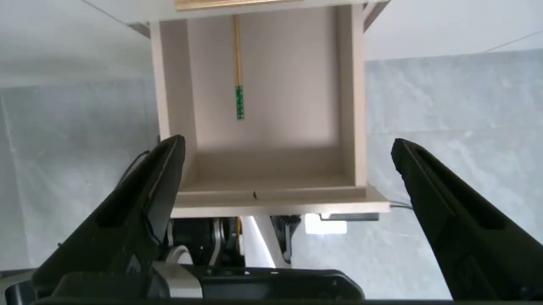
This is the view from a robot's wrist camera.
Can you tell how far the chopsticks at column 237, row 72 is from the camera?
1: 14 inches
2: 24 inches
2
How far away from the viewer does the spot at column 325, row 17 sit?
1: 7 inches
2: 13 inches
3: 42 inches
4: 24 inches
4
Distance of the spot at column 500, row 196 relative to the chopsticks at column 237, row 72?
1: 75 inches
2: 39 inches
2
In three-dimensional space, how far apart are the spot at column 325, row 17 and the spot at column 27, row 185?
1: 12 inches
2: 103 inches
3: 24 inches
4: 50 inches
4
